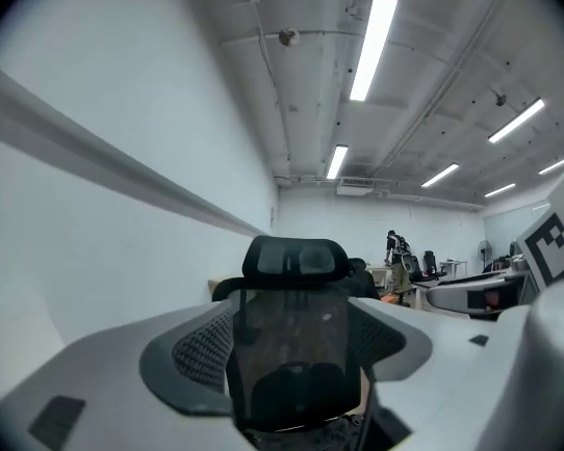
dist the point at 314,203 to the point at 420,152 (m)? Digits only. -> 3.0
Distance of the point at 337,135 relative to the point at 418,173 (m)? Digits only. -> 2.9
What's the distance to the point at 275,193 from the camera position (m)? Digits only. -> 4.0
